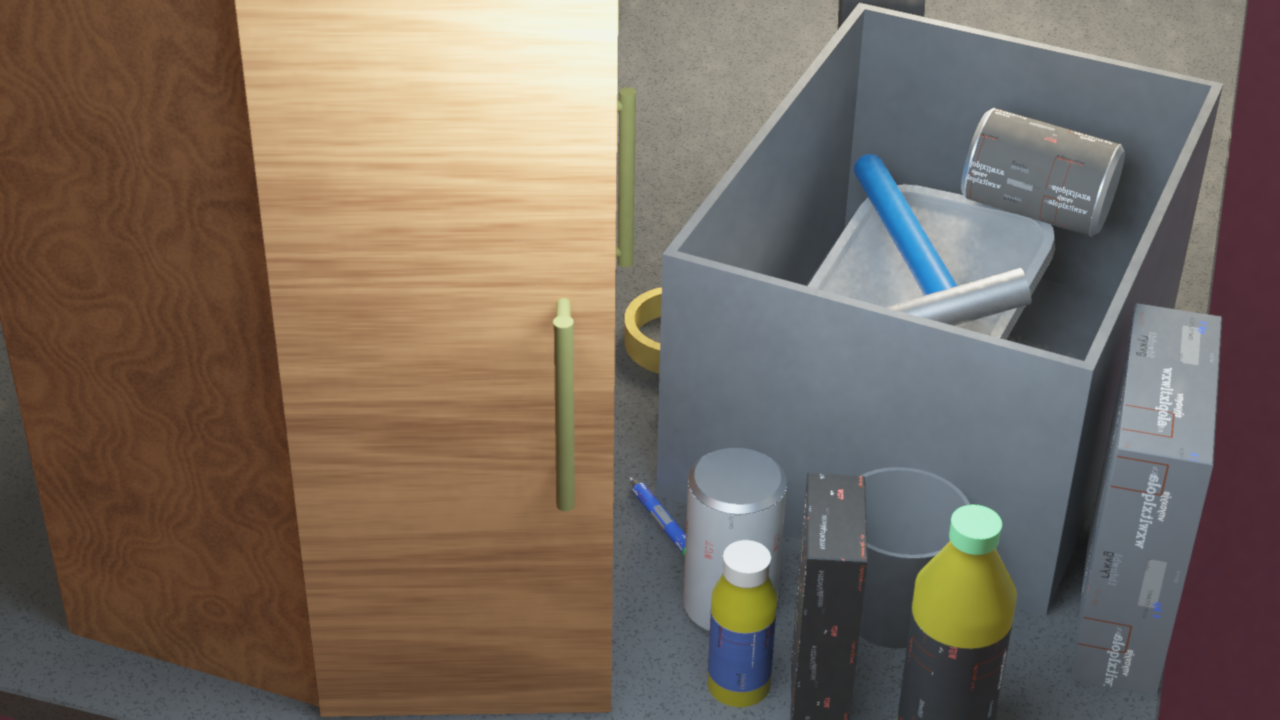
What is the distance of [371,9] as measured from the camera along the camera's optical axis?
1033mm

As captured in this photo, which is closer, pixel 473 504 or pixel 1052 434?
pixel 473 504

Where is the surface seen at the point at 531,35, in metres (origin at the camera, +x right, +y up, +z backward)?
(-0.055, 0.166, -1.045)

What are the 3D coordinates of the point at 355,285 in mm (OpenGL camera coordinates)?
(-158, 41, -1138)

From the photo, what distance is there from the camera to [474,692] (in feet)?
4.404

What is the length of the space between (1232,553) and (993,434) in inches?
55.59

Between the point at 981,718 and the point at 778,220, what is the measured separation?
0.472m

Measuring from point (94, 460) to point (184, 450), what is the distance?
7.4cm

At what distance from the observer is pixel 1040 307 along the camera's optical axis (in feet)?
5.654

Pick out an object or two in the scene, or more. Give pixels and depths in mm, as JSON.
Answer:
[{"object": "box", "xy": [1148, 498], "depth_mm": 1282}, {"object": "bottle", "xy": [742, 627], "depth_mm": 1321}]

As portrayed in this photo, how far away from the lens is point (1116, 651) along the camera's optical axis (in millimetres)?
1365

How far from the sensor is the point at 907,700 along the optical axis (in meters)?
1.315

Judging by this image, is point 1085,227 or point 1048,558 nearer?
point 1048,558

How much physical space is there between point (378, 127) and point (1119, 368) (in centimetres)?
61.9

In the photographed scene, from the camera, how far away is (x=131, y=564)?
1.343 m

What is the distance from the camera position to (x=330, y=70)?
3.457 ft

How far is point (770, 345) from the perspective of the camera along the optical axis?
1.405 metres

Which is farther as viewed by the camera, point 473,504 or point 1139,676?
point 1139,676
